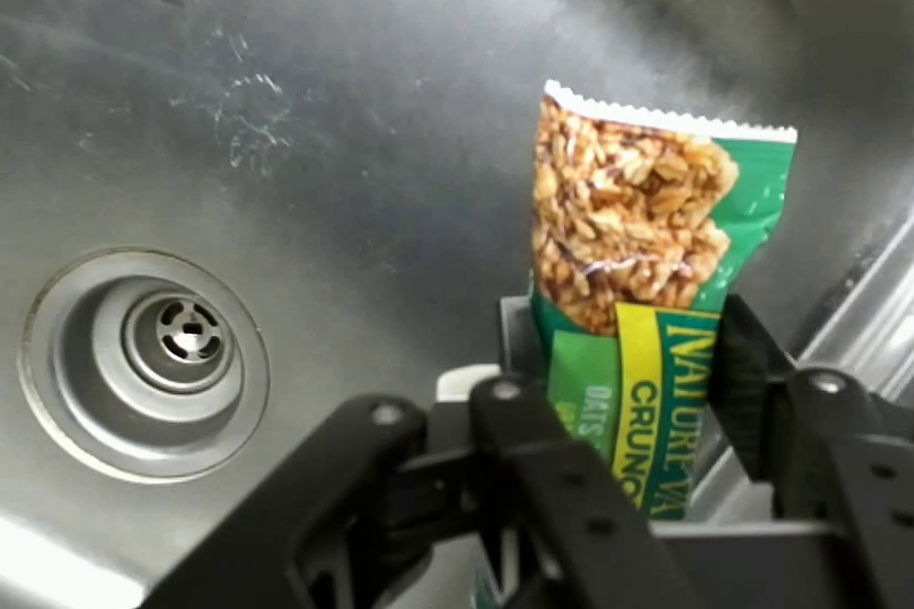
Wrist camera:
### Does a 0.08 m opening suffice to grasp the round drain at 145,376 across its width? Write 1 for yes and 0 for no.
0

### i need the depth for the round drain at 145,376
41 cm

